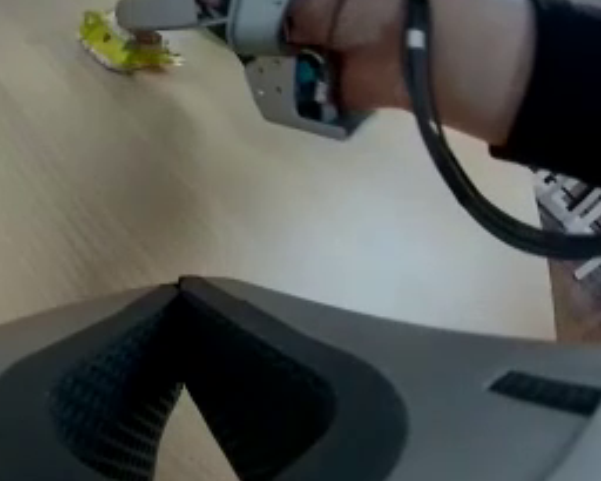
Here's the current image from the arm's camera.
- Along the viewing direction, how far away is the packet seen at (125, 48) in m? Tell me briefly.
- 0.224 meters.
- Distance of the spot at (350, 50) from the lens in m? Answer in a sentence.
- It's roughly 0.171 meters from the lens.
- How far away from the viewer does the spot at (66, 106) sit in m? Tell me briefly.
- Approximately 0.196 meters.
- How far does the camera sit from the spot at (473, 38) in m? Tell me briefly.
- Maybe 0.148 meters.
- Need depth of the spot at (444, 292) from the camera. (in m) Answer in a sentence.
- The camera is 0.325 meters from the spot at (444, 292).
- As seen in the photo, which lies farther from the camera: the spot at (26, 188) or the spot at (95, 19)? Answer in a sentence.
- That would be the spot at (95, 19).
